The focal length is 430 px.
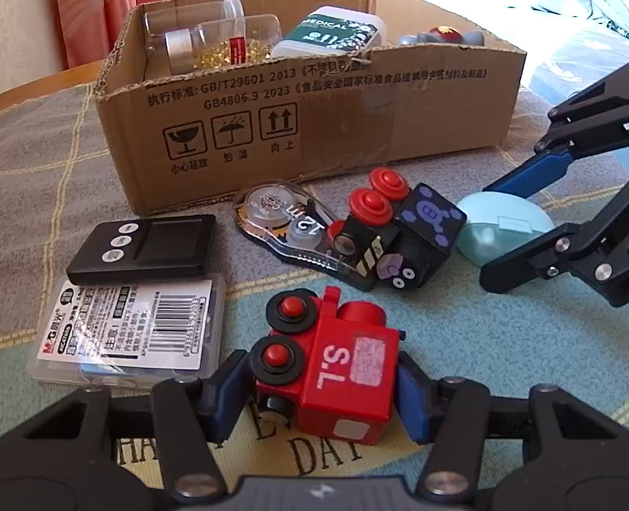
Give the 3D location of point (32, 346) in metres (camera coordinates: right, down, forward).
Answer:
(-0.135, 0.043, 0.167)

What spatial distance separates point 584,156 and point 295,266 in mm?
164

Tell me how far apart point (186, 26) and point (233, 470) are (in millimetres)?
359

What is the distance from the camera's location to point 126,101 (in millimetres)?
172

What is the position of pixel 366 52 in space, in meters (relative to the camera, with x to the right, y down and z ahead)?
(0.026, -0.103, 0.195)

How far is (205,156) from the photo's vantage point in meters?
0.209

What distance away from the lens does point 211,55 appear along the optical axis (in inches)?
11.87

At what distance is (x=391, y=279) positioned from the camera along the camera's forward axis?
0.593 ft

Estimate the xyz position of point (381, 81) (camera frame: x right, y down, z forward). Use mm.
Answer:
(35, -93, 210)

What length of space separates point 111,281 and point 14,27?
583 mm

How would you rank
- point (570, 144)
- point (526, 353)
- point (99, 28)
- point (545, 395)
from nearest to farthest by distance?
point (545, 395), point (526, 353), point (570, 144), point (99, 28)

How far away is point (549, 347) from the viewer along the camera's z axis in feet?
0.557

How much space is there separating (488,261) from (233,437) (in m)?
0.138

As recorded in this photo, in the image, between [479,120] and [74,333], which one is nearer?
[74,333]

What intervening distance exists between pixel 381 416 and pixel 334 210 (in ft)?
0.434

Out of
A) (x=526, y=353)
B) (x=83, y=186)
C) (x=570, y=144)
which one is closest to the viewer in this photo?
(x=526, y=353)

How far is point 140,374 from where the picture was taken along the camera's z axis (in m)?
0.151

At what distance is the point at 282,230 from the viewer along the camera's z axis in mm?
213

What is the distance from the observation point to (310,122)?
0.215 meters

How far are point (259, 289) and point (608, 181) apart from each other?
0.268m

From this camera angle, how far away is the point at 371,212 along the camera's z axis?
0.171m

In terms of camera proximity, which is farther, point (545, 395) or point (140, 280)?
point (140, 280)

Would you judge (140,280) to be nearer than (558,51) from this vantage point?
Yes
